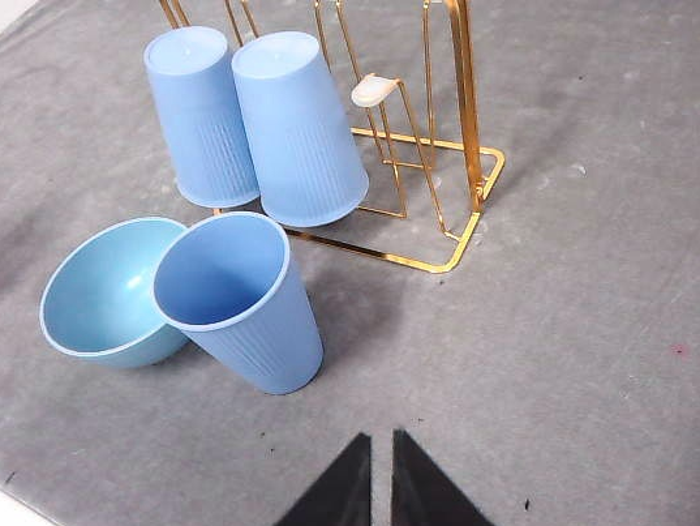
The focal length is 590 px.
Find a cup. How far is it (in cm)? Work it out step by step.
Pixel: (312, 176)
Edges: (250, 144), (345, 112)
Span in pixels = √((345 − 250)² + (144 − 112)²) = 100 px
Actual span ≈ 6.7 cm
Depth = focal length × actual span / span in pixels = 590 × 6.7 / 100 = 39.5 cm
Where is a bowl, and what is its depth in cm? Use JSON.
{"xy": [101, 319], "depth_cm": 45.0}
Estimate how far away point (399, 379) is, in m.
0.39
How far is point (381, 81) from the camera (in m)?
0.33
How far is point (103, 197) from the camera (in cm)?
56.9
